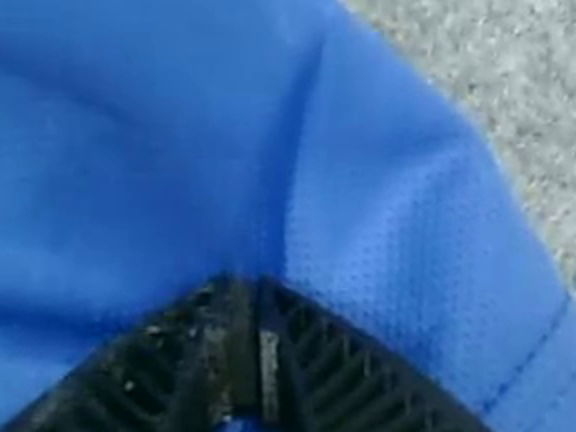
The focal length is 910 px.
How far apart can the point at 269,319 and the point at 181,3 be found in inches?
1.67

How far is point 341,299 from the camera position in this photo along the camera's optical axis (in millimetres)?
124

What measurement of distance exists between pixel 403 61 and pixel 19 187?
0.174 ft

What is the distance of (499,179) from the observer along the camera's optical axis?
0.411ft

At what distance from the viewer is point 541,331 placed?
0.427 feet

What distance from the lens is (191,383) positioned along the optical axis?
0.353 ft

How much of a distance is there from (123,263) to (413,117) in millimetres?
44

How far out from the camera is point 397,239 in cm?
12.4

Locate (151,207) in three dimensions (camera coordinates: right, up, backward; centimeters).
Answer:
(-1.8, 0.1, -12.2)

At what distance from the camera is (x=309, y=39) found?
0.12 meters

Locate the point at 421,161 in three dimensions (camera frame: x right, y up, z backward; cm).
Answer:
(1.8, 0.8, -12.3)

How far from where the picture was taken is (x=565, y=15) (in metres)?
0.14

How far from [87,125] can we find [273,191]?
0.03 m

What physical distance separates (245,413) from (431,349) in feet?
0.09

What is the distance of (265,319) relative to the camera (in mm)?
121

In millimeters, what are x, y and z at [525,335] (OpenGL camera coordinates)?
(34, -17, -129)

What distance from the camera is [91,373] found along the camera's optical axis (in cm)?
10.7
